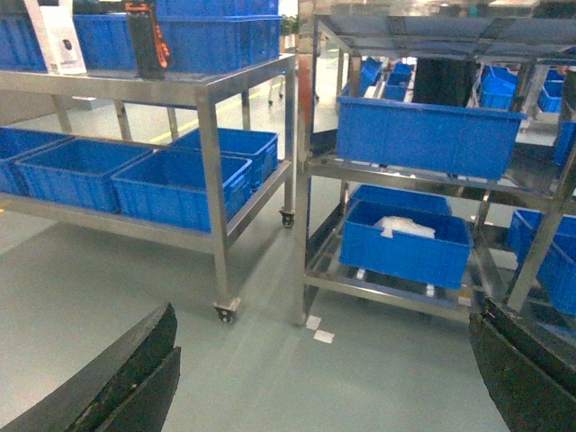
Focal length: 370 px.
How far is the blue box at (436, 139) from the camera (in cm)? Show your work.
True size ≈ 45.2 cm
Edge pixels: (338, 129), (513, 147)
Size in the image = √((513 - 338)² + (147 - 129)²) = 176 px
Distance = focal length × true size / size in the image = 370 × 45.2 / 176 = 95.0 cm
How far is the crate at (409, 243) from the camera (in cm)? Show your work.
True size ≈ 40.4 cm
Edge pixels: (344, 230), (468, 256)
Size in the image = √((468 - 344)² + (256 - 230)²) = 127 px
Distance = focal length × true size / size in the image = 370 × 40.4 / 127 = 117.7 cm
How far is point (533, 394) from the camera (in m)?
0.081
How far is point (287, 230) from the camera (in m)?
2.002
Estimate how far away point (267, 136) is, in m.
1.732
